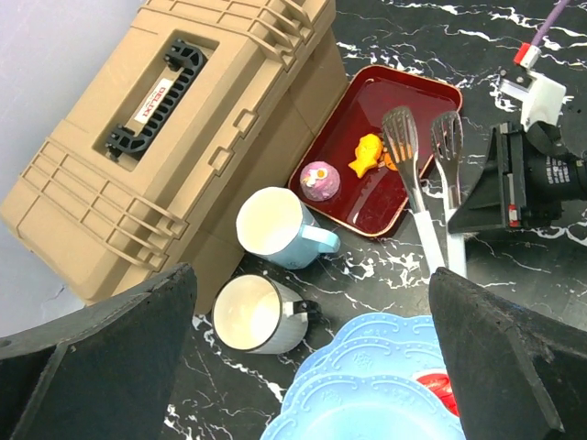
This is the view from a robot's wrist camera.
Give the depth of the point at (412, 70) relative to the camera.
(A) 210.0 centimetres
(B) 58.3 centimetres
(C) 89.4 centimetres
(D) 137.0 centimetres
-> (B)
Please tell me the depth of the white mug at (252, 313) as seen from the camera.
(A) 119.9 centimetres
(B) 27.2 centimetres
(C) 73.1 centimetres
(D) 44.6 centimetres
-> (D)
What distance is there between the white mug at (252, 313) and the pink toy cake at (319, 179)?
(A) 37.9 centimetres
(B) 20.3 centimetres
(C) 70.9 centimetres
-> (B)
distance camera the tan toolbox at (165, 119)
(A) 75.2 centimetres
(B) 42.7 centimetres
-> (B)
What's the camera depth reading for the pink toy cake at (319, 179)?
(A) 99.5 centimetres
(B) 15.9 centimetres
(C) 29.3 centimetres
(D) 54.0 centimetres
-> (D)
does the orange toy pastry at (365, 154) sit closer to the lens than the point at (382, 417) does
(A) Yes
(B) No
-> (B)
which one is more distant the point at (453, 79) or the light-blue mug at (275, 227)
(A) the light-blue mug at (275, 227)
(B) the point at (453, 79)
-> (B)
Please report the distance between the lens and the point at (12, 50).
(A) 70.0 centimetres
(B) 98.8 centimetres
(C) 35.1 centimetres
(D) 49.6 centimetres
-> (D)
